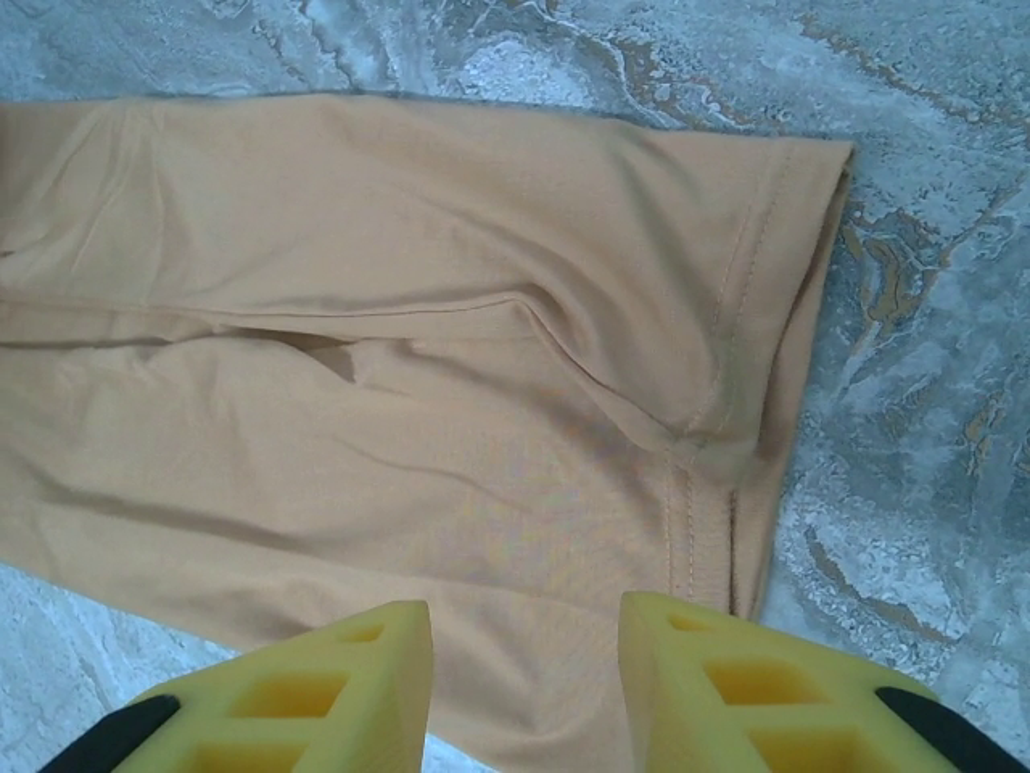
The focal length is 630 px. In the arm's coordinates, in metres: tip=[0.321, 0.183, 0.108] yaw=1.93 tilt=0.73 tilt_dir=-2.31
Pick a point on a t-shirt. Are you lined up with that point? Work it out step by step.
T-shirt: pixel (483, 387)
Where the gripper would land if it went straight down: (646, 570)
Offset right in the image ≈ -0.049 m
Offset up in the image ≈ 0.057 m
Image right, in the arm's axes = (cos(yaw), sin(yaw)) = (cos(1.93), sin(1.93)) = (-0.352, 0.936)
Image up, in the arm's axes = (-sin(yaw), cos(yaw)) = (-0.936, -0.352)
Move = offset right × image right + offset up × image up = -0.049 × (-0.352, 0.936) + 0.057 × (-0.936, -0.352) = (-0.036, -0.066) m
Target = tip + move = (0.321, 0.183) + (-0.036, -0.066) = (0.285, 0.117) m
Length of the move = √((-0.036)² + (-0.066)²) = 0.075 m
Lined up (within 0.02 m)? 0.075 ≥ 0.02, so no
